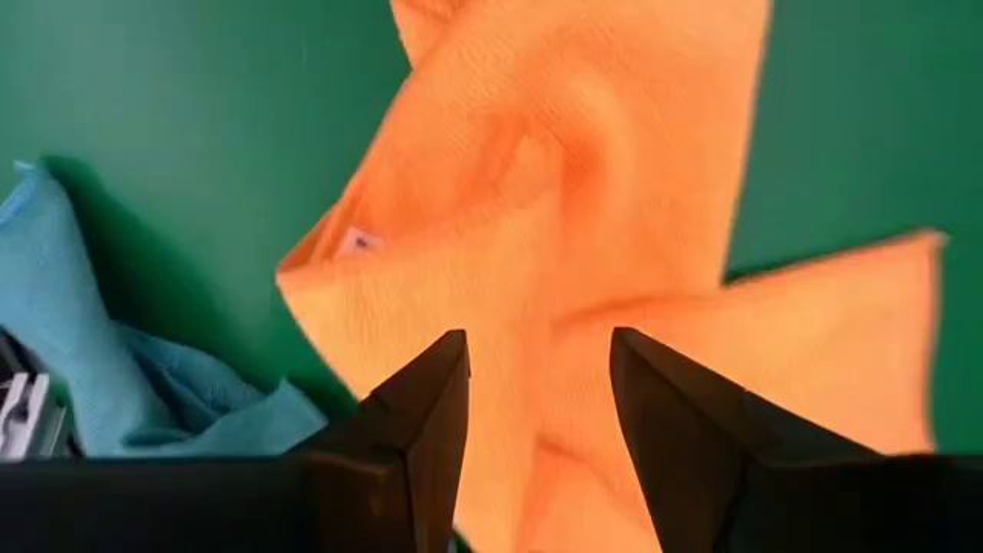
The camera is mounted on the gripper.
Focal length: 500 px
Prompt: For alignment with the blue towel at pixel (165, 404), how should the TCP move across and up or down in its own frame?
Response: left 5.5 inches and down 2.4 inches

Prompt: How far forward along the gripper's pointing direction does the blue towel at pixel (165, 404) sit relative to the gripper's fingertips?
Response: 2.7 inches

